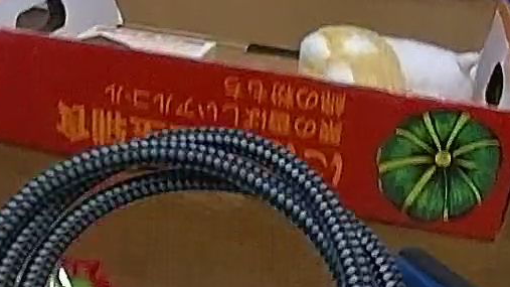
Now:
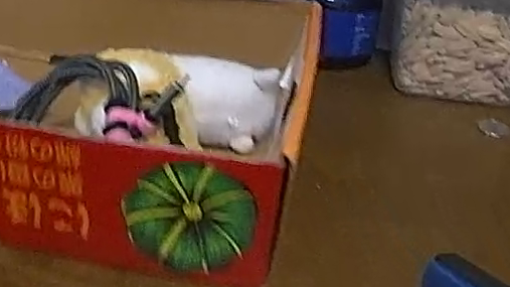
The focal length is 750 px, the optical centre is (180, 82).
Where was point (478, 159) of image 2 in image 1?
out of view
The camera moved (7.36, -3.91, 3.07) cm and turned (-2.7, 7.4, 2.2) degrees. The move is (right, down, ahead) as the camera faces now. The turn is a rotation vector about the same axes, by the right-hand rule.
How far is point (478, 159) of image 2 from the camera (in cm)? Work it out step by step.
Match in image 1: out of view, so can't triangulate
Depth: about 45.4 cm
